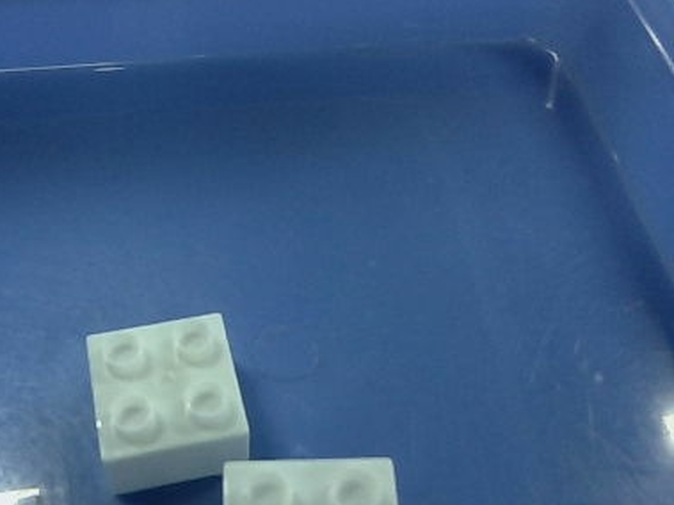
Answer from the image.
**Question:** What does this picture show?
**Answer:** It shows pale, studded toy building blocks in a shiny blue tray.

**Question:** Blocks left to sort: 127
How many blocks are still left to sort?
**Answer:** There are 127 blocks left to sort.

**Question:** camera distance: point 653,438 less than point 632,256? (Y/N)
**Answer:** Y.

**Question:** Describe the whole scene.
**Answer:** The view looks down into a smooth blue tray with raised sides and a rounded corner. A whitish toy block with four round studs sits toward the lower left, and another pale block is cut off by the bottom edge. Most of the tray is empty, with a few bright reflections on its surface.

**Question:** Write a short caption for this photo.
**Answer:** Pale toy blocks in a blue tray.

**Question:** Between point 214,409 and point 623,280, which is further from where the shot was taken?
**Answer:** Point 623,280.

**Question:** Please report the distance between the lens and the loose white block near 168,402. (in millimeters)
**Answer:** 178 millimeters.

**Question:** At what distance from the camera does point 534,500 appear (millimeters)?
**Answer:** 194 millimeters.

